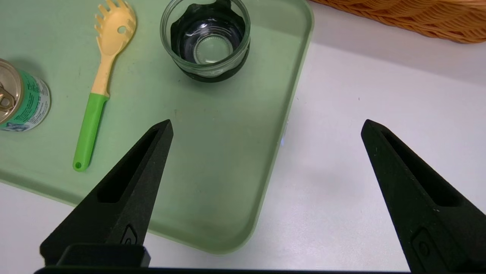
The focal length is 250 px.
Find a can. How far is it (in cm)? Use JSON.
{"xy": [22, 102], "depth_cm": 22.1}
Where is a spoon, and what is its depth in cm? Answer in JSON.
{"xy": [104, 72], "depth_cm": 24.1}
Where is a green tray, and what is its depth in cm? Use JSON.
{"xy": [235, 160], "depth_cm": 24.1}
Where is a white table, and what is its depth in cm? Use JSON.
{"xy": [341, 152], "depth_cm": 24.2}
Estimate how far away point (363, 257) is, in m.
0.23
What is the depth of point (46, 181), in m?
0.24
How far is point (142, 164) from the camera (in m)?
0.08
